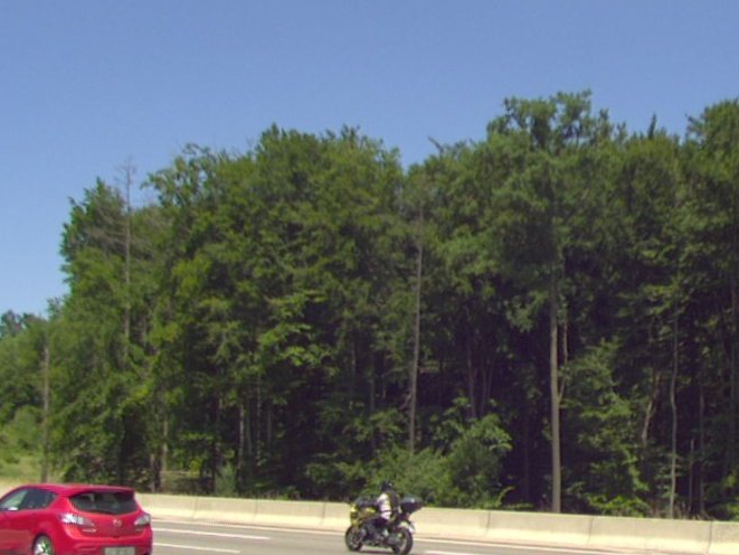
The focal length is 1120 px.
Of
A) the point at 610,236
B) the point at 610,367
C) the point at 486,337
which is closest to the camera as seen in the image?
the point at 610,367

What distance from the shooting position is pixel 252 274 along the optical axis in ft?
258

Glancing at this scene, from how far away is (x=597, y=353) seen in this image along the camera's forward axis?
6539 centimetres

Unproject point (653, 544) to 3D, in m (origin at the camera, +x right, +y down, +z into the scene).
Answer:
(6.96, 6.32, 26.39)

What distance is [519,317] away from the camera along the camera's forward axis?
71238 mm

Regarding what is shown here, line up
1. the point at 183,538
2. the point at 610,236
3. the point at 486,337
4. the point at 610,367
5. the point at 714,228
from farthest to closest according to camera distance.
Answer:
the point at 486,337
the point at 610,236
the point at 610,367
the point at 714,228
the point at 183,538

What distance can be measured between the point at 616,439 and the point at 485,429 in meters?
11.0

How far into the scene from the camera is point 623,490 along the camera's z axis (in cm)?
6194

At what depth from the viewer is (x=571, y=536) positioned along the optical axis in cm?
2821

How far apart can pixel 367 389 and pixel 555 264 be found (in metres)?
23.6

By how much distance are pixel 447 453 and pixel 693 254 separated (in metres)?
23.3

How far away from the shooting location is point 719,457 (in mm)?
59937

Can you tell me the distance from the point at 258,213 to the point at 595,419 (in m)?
30.4

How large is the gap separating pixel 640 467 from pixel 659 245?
12960 mm

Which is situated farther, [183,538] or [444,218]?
[444,218]

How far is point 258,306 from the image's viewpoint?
80.0 meters

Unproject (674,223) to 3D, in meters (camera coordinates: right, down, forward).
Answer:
(16.54, -2.88, 60.00)

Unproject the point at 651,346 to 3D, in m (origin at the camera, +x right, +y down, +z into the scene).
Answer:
(16.87, 3.88, 65.55)

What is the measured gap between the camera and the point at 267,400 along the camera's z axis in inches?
3156

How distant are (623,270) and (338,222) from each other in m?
19.7

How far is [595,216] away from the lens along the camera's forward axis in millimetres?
65277

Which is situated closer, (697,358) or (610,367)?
(610,367)

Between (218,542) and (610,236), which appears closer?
(218,542)
